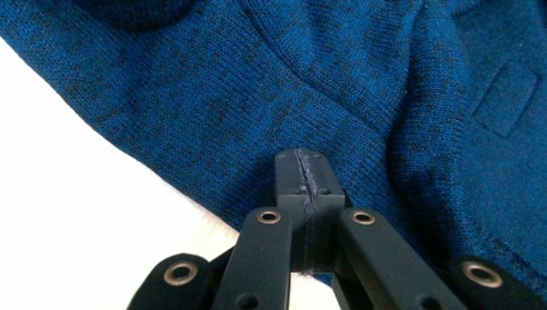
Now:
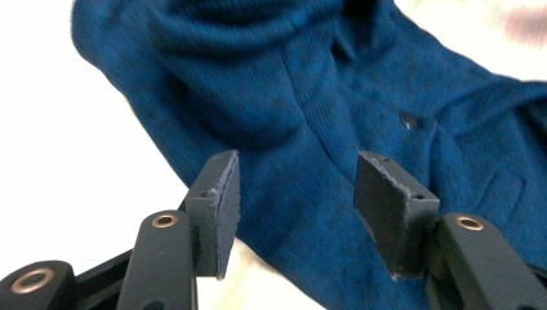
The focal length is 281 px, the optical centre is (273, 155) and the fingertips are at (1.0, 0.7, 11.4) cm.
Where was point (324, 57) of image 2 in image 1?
out of view
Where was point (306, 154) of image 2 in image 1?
[223, 28]
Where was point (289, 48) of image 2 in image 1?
out of view
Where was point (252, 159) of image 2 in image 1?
[147, 43]
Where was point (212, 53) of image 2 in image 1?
out of view
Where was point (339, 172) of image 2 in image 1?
[279, 59]
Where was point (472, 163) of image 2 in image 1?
[472, 55]
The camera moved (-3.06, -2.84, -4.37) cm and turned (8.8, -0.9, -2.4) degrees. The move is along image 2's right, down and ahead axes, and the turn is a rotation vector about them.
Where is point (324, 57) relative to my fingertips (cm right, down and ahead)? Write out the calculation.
Match in image 1: out of view, so can't triangulate
Estimated depth ≈ 16.4 cm
Right of the camera = (x − centre x) × depth / focal length = (324 − 273) × 16.4 / 281 = 3.0 cm
Down from the camera = (y − centre y) × depth / focal length = (57 − 155) × 16.4 / 281 = -5.7 cm
Offset = (right, down, depth) − fingertips = (3.0, -5.7, 16.4) − (1.0, 0.7, 11.4) = (2.0, -6.4, 5.0) cm
Between the fingers? no
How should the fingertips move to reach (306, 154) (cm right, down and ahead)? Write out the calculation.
Match in image 1: (223, 28)
Lens distortion: small
With the camera's turn undone = (223, 28) rotated by (-8.8, 0.9, 2.4) degrees = (234, 75)
Shift in y = 75 − 154 = -79 px
Pixels from centre = 75 − 155 = -80 px
Depth = (focal length × move down − pixels from centre × move ahead) / shift = (281 × (-2.84) − (-80) × (-4.37)) / (-79) = (-798.04 − 349.6) / (-79) = -1147.64 / (-79) = 14.5 cm
Right of the camera = (x − centre x) × depth / focal length = (306 − 273) × 14.5 / 281 = 1.7 cm
Down from the camera = (y − centre y) × depth / focal length = (154 − 155) × 14.5 / 281 = -0.1 cm
Offset = (right, down, depth) − fingertips = (1.7, -0.1, 14.5) − (1.0, 0.7, 11.4) = (0.7, -0.8, 3.1) cm
Between the fingers? no
